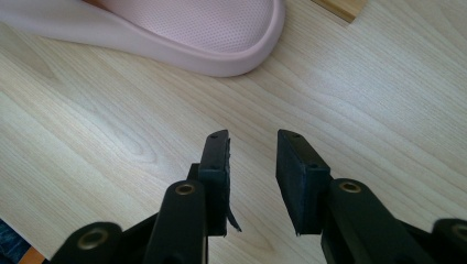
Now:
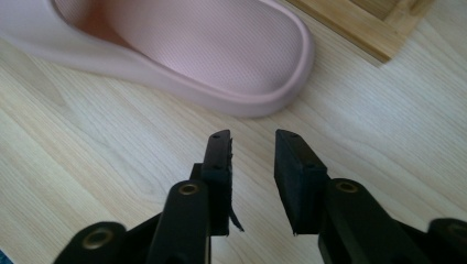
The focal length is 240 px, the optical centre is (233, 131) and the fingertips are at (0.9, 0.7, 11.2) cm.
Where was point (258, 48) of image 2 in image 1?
[233, 7]
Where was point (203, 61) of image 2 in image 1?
[182, 23]
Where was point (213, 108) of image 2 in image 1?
[194, 71]
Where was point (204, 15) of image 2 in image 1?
out of view
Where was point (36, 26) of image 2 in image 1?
out of view
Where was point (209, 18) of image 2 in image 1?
out of view
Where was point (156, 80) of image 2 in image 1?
[140, 45]
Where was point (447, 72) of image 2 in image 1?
[406, 28]
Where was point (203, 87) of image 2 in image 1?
[183, 47]
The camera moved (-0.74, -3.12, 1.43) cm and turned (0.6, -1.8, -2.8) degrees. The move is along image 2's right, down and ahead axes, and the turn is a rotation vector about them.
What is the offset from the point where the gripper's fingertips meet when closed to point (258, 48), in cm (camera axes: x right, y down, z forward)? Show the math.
In image 1: (233, 7)
Lens distortion: small
Corrected for the turn = (233, 7) rotated by (-0.6, 1.8, 2.8) degrees = (246, 10)
Parallax in y = 10 - 48 = -38 px
Pixels from centre = 10 - 131 = -121 px
Depth = (focal length * move down - pixels from centre * move ahead) / parallax = (240 * (-3.12) - (-121) * 1.43) / (-38) = (-748.8 - (-173.03)) / (-38) = -575.77 / (-38) = 15.2 cm
Right of the camera = (x - centre x) * depth / focal length = (258 - 233) * 15.2 / 240 = 1.6 cm
Down from the camera = (y - centre y) * depth / focal length = (48 - 131) * 15.2 / 240 = -5.3 cm
From the fingertips = (right, down, depth) - fingertips = (1.6, -5.3, 15.2) - (0.9, 0.7, 11.2) = (0.7, -6.0, 4.0) cm
Between the fingers? no
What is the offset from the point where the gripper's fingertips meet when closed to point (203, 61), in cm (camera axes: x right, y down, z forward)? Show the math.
In image 1: (182, 23)
Lens distortion: small
Corrected for the turn = (182, 23) rotated by (-0.6, 1.8, 2.8) degrees = (195, 24)
Parallax in y = 24 - 61 = -37 px
Pixels from centre = 24 - 131 = -107 px
Depth = (focal length * move down - pixels from centre * move ahead) / parallax = (240 * (-3.12) - (-107) * 1.43) / (-37) = (-748.8 - (-153.01)) / (-37) = -595.79 / (-37) = 16.1 cm
Right of the camera = (x - centre x) * depth / focal length = (203 - 233) * 16.1 / 240 = -2.0 cm
Down from the camera = (y - centre y) * depth / focal length = (61 - 131) * 16.1 / 240 = -4.7 cm
From the fingertips = (right, down, depth) - fingertips = (-2.0, -4.7, 16.1) - (0.9, 0.7, 11.2) = (-2.9, -5.4, 4.9) cm
Between the fingers? no
